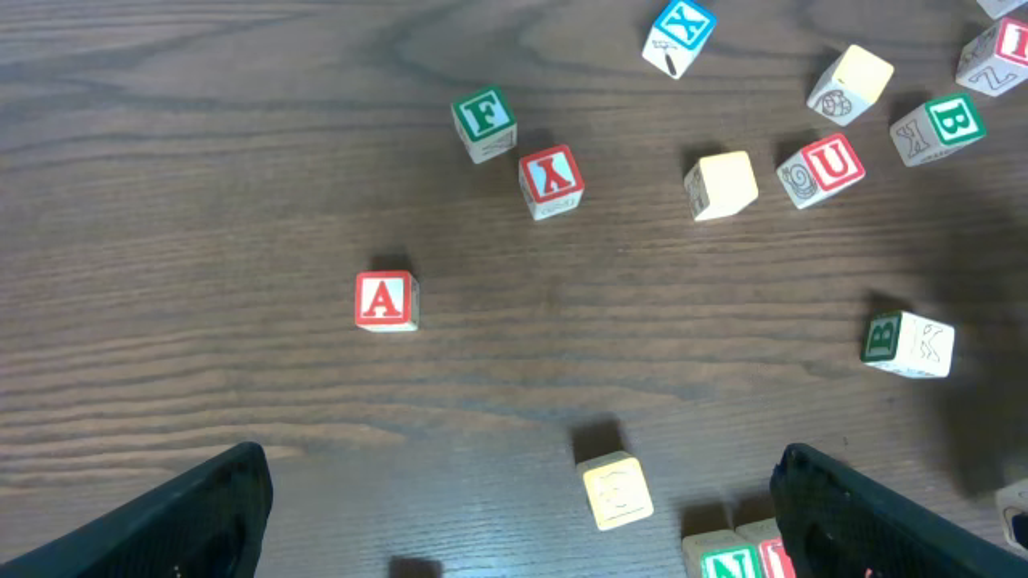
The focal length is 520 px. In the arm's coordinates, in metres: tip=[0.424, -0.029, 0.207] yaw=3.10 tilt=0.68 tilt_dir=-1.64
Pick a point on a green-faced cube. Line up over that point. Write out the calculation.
Green-faced cube: pixel (908, 344)
Going straight down, the gripper lands at: (504, 428)
Gap right in the image: about 0.221 m
Gap up in the image: about 0.048 m
Image right, in the arm's axes = (cos(yaw), sin(yaw)) = (cos(3.10), sin(3.10)) = (-0.999, 0.042)
Image up, in the arm's axes = (-sin(yaw), cos(yaw)) = (-0.042, -0.999)
Move = gap right * image right + gap up * image up = 0.221 * (-0.999, 0.042) + 0.048 * (-0.042, -0.999) = (-0.223, -0.039) m
Target = tip + move = (0.424, -0.029) + (-0.223, -0.039) = (0.201, -0.068) m
Length of the move = sqrt((-0.223)^2 + (-0.039)^2) = 0.226 m
Lined up to begin with (within 0.02 m)? 0.226 >= 0.02, so no
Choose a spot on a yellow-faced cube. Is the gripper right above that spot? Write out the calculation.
Yellow-faced cube: pixel (612, 472)
Going straight down, the gripper lands at: (504, 428)
Gap right in the image: about 0.056 m
Gap up in the image: about -0.020 m
Image right, in the arm's axes = (cos(yaw), sin(yaw)) = (cos(3.10), sin(3.10)) = (-0.999, 0.042)
Image up, in the arm's axes = (-sin(yaw), cos(yaw)) = (-0.042, -0.999)
Move = gap right * image right + gap up * image up = 0.056 * (-0.999, 0.042) + (-0.020) * (-0.042, -0.999) = (-0.055, 0.022) m
Target = tip + move = (0.424, -0.029) + (-0.055, 0.022) = (0.369, -0.007) m
Length of the move = sqrt((-0.055)^2 + 0.022^2) = 0.059 m
Lined up (within 0.02 m)? 0.059 >= 0.02, so no
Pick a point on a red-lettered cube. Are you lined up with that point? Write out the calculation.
Red-lettered cube: pixel (387, 299)
Going straight down, the gripper lands at: (504, 428)
Gap right in the image: about -0.065 m
Gap up in the image: about 0.069 m
Image right, in the arm's axes = (cos(yaw), sin(yaw)) = (cos(3.10), sin(3.10)) = (-0.999, 0.042)
Image up, in the arm's axes = (-sin(yaw), cos(yaw)) = (-0.042, -0.999)
Move = gap right * image right + gap up * image up = -0.065 * (-0.999, 0.042) + 0.069 * (-0.042, -0.999) = (0.062, -0.072) m
Target = tip + move = (0.424, -0.029) + (0.062, -0.072) = (0.486, -0.101) m
Length of the move = sqrt(0.062^2 + (-0.072)^2) = 0.095 m
Lined up (within 0.02 m)? 0.095 >= 0.02, so no
